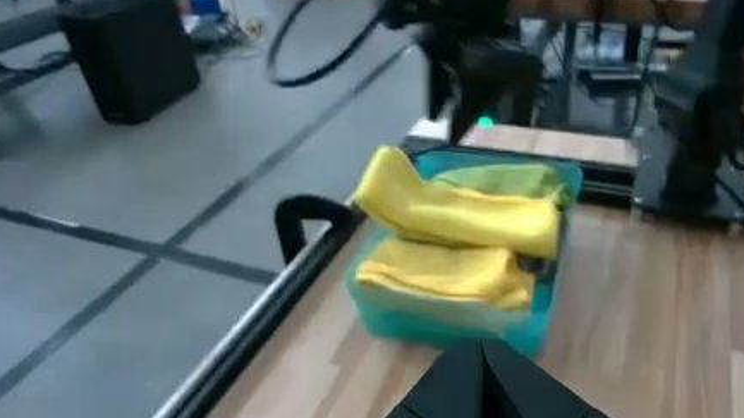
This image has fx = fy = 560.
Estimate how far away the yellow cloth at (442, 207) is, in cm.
54.4
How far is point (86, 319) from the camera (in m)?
1.844
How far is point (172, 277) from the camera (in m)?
1.992
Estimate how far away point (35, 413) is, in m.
1.547
